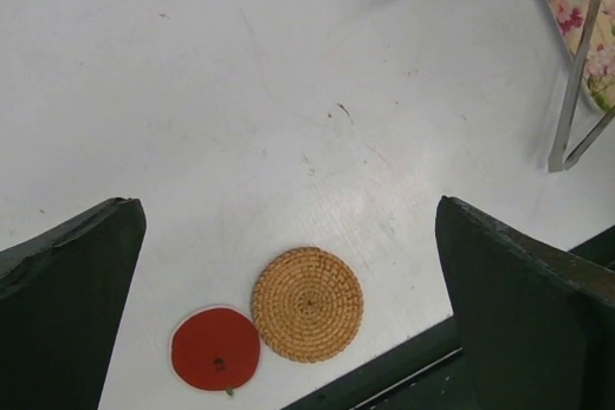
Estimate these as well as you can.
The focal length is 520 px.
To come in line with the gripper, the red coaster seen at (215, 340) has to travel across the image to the right.
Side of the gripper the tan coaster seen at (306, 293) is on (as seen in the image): right
